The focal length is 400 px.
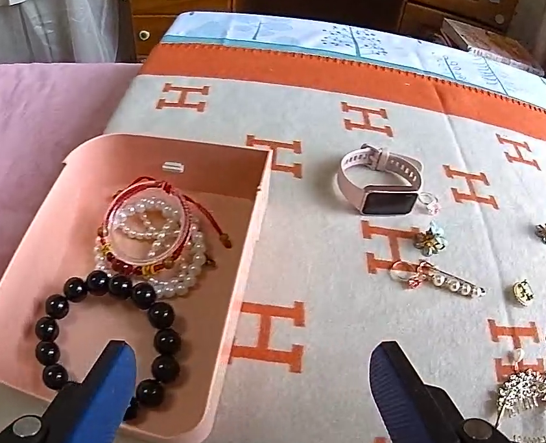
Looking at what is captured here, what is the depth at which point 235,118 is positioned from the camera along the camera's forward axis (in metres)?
0.345

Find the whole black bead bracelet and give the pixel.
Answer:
[108,339]

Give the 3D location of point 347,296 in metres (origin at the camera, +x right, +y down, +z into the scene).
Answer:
(0.046, 0.046, 0.243)

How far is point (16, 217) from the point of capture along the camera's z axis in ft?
1.366

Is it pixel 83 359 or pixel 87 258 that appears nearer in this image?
pixel 83 359

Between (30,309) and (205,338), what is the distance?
11.1 cm

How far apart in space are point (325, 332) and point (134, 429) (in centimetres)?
12.3

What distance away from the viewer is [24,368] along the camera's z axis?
0.189 meters

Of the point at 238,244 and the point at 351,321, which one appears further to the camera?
the point at 238,244

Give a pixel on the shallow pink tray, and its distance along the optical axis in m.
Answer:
(17, 287), 0.191 m

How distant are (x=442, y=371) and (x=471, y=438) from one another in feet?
0.538

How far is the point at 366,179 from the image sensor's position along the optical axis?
31.0 centimetres

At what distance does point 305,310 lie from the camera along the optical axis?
23.5cm

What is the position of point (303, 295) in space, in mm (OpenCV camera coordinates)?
(19, 45, 241)

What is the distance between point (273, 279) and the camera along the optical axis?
246 millimetres

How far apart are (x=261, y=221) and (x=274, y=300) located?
0.055 metres

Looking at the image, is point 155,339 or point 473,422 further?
point 155,339

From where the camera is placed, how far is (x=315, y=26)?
0.498m

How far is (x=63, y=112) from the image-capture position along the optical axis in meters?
0.539
